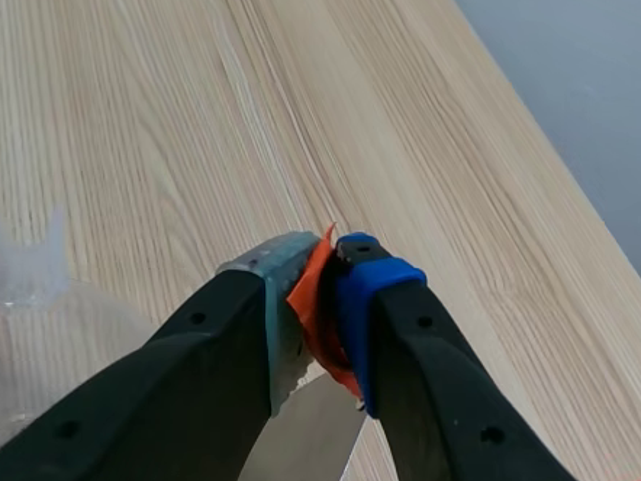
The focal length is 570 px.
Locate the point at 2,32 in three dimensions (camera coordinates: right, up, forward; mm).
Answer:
(-186, 122, 352)

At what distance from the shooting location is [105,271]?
11.28 inches

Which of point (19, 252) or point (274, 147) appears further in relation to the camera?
point (274, 147)

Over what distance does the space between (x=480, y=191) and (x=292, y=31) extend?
0.611 ft

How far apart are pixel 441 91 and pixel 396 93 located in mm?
42

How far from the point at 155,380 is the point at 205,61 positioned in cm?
34.7

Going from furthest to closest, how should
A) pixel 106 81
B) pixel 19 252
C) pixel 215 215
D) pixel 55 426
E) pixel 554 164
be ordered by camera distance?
pixel 554 164 → pixel 106 81 → pixel 215 215 → pixel 19 252 → pixel 55 426

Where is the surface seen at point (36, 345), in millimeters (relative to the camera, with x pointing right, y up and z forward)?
(-123, -46, 259)

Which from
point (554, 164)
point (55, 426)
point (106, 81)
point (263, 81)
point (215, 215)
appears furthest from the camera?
point (554, 164)

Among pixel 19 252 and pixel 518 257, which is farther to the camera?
pixel 518 257

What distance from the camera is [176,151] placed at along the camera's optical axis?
0.34 metres

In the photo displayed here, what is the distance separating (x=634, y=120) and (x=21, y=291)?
0.80 metres

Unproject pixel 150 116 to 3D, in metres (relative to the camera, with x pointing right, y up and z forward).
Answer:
(-0.100, 0.073, 0.348)

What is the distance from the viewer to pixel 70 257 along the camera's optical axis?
0.29m

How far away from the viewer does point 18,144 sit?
1.027ft

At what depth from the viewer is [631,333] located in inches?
13.95

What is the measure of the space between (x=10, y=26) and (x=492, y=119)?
333 mm

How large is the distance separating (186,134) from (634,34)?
2.017ft

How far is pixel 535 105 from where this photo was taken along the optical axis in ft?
2.62

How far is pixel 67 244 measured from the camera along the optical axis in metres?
0.29

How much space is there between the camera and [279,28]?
0.43 metres

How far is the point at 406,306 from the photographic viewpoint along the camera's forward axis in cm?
9.3

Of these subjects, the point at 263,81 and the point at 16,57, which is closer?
the point at 16,57
